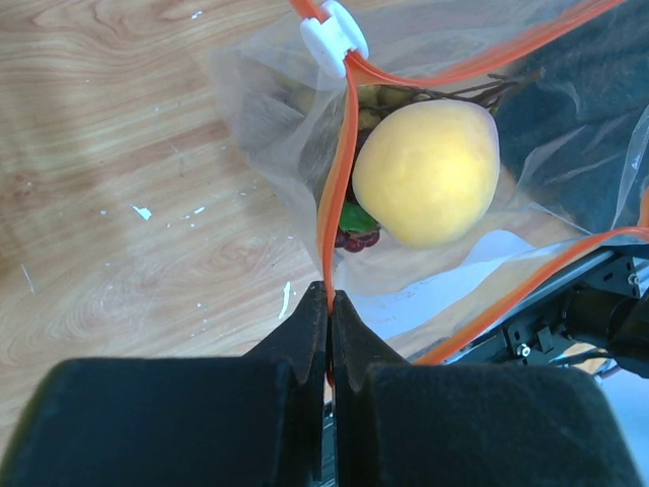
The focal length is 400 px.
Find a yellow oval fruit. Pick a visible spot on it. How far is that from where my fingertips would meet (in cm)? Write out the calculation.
Where the fingertips would meet: at (328, 296), depth: about 14.9 cm
Yellow oval fruit: at (427, 167), depth: about 19.4 cm
Forward = object depth - fingertip depth = 19.4 - 14.9 = 4.5 cm
Right of the fingertips: about 4.8 cm
Down from the fingertips: about -5.7 cm
Straight-line distance = sqrt(forward^2 + right^2 + down^2) = sqrt(4.5^2 + 4.8^2 + (-5.7)^2) = 8.7 cm
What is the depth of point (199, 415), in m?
0.032
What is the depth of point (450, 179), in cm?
19.3
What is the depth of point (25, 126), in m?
0.279
